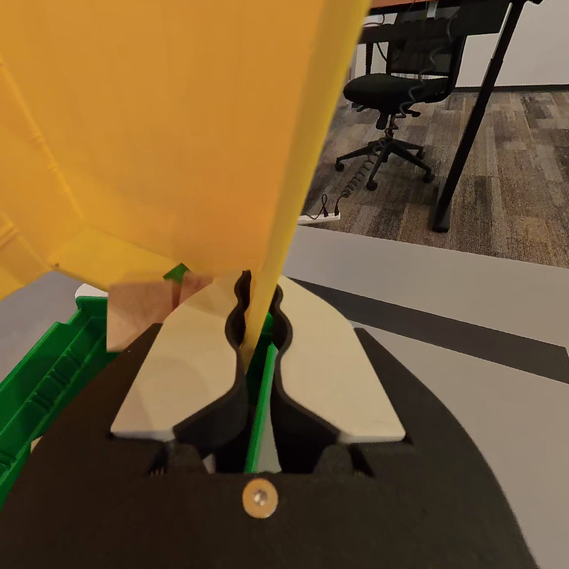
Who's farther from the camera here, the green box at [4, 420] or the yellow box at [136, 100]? the green box
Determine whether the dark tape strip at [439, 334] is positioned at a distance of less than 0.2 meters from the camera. no
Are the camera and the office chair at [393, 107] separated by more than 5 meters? no
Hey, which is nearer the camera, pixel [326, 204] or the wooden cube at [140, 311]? the wooden cube at [140, 311]
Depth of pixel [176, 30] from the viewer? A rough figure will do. about 0.12 meters
